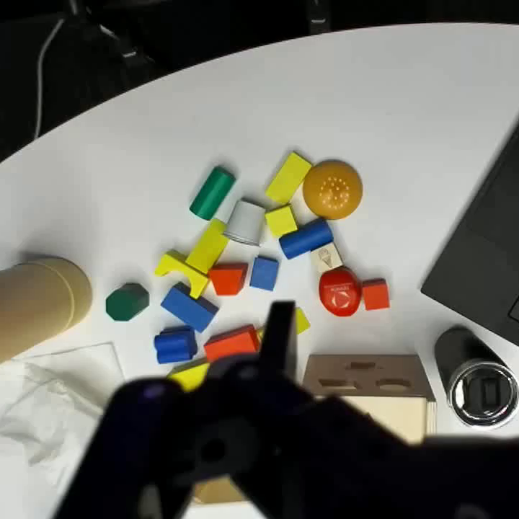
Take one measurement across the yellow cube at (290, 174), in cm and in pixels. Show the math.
Physical span ≈ 6.1 cm
Opposite edges: (273, 201), (302, 158)
Apparent span = √((302 − 273)² + (201 − 158)²) = 52 px
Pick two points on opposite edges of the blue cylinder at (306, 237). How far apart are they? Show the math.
Physical span ≈ 6.2 cm
Opposite edges: (282, 248), (330, 228)
Apparent span = √((330 − 282)² + (248 − 228)²) = 52 px
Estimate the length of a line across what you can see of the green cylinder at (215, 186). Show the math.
Physical span ≈ 6.4 cm
Opposite edges: (198, 216), (226, 170)
Apparent span = √((226 − 198)² + (216 − 170)²) = 54 px
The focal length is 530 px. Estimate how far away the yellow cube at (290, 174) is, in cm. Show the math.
Distance = focal length × physical span ÷ apparent span = 530 × 6.1 ÷ 52 = 62.2 cm
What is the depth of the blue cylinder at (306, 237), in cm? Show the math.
Distance = focal length × physical span ÷ apparent span = 530 × 6.2 ÷ 52 = 63.2 cm
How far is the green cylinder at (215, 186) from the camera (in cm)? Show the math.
Distance = focal length × physical span ÷ apparent span = 530 × 6.4 ÷ 54 = 62.8 cm
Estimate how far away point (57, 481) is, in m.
0.612
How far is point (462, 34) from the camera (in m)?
0.614
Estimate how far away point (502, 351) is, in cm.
68.3
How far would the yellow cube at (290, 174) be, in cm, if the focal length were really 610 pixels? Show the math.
Distance = focal length × physical span ÷ apparent span = 610 × 6.1 ÷ 52 = 71.6 cm
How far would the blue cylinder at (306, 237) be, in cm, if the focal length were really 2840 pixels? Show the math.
Distance = focal length × physical span ÷ apparent span = 2840 × 6.2 ÷ 52 = 338.6 cm
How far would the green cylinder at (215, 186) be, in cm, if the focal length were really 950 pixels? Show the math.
Distance = focal length × physical span ÷ apparent span = 950 × 6.4 ÷ 54 = 112.6 cm
